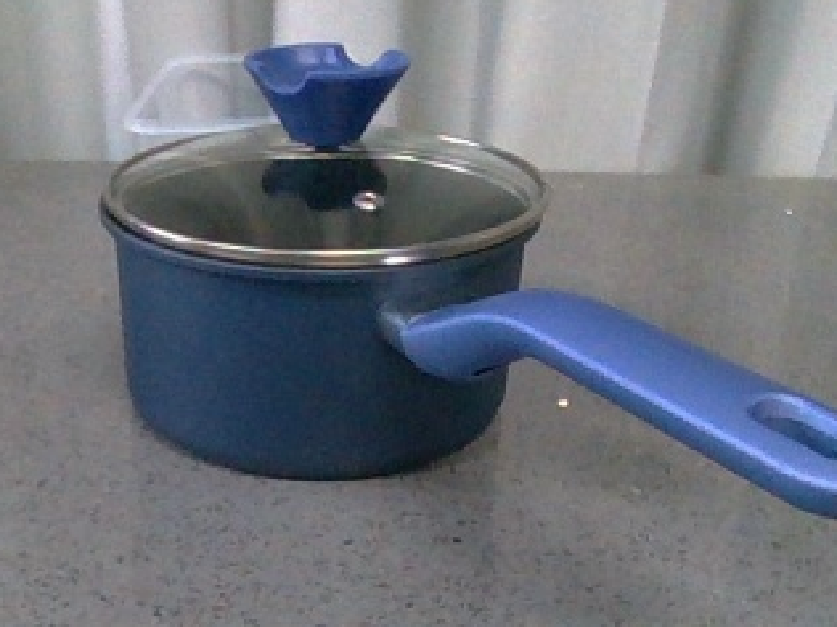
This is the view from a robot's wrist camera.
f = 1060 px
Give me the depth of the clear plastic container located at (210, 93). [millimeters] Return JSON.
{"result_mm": 752}
